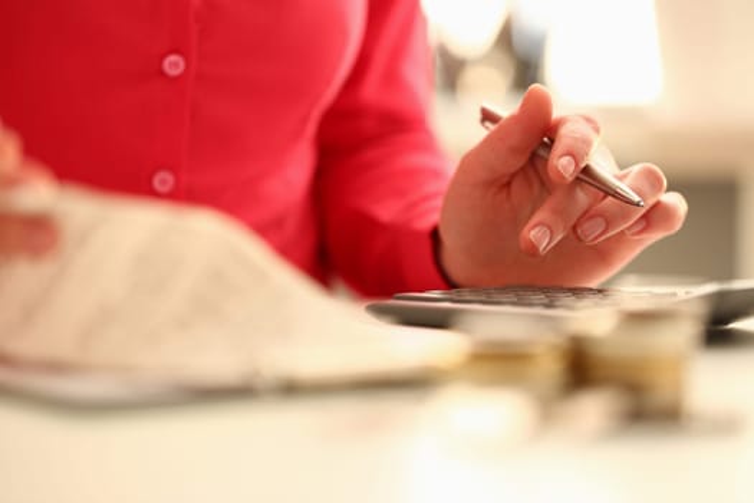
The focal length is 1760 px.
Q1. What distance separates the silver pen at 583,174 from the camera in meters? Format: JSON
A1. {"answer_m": 0.978}

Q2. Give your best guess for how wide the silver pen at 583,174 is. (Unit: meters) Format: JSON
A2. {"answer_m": 0.010}

